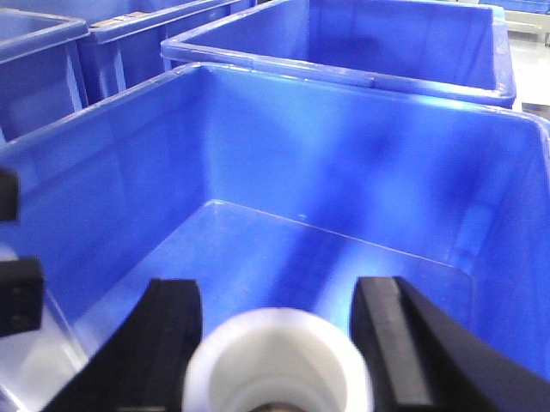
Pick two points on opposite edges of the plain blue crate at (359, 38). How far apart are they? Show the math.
Actual size ~ 33.7 cm
Edge pixels: (218, 21), (510, 58)
Size in pixels = sqrt((510 - 218)**2 + (58 - 21)**2) = 294 px
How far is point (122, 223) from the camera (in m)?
0.39
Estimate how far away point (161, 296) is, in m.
0.10
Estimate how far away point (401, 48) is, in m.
0.77
